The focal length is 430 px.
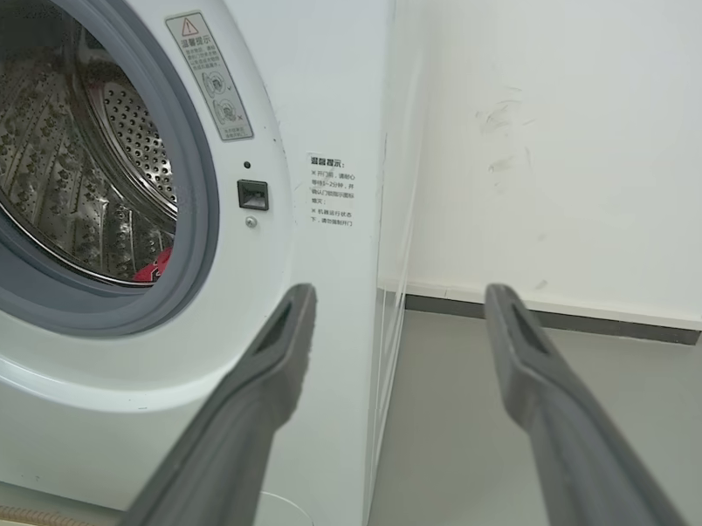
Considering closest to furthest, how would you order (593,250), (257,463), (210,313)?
(257,463), (210,313), (593,250)

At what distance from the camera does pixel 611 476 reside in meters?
0.060

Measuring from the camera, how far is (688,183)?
75.3 cm

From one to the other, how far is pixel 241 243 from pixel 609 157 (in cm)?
73.6

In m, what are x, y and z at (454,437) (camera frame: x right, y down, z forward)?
(0.175, 0.297, 0.710)

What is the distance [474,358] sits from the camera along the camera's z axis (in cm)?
88.6

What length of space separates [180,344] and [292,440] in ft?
0.470

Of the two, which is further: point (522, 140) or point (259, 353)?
point (522, 140)

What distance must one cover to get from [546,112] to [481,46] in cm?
16.7

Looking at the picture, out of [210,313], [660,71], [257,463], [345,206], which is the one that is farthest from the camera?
[660,71]

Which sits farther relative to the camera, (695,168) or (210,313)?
(695,168)

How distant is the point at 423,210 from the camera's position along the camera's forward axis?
36.00 inches

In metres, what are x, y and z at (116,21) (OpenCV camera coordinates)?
(-0.152, -0.158, 0.292)

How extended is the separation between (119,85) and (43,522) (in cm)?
62.2

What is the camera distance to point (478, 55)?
753 mm

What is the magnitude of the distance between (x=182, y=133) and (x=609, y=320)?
37.49 inches

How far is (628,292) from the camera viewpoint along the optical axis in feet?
2.887

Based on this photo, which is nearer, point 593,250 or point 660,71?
point 660,71

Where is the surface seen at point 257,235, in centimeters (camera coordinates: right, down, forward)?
(-7.3, -2.2, 34.7)

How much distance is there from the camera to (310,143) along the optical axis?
0.282 m

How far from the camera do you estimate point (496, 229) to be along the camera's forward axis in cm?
89.6

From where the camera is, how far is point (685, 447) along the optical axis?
670 mm

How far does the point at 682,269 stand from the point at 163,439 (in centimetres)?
97.5
